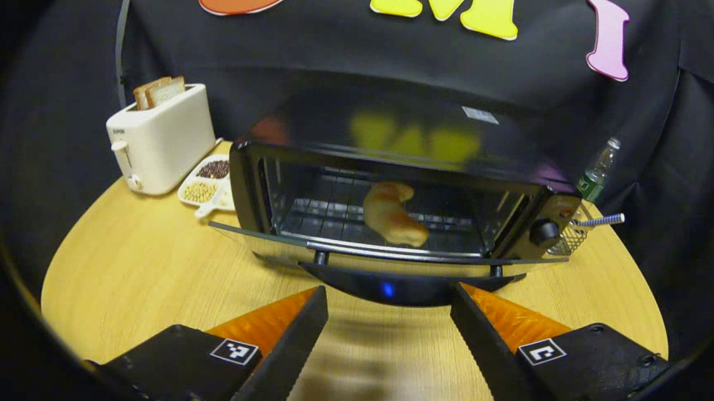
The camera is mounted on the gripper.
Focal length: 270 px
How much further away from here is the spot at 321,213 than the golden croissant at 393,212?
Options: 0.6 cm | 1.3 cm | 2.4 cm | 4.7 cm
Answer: 4.7 cm
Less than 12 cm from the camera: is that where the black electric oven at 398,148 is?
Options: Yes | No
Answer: No
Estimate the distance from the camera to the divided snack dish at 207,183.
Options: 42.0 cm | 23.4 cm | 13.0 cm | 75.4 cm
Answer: 42.0 cm
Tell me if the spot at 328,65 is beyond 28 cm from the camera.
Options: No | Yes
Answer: Yes
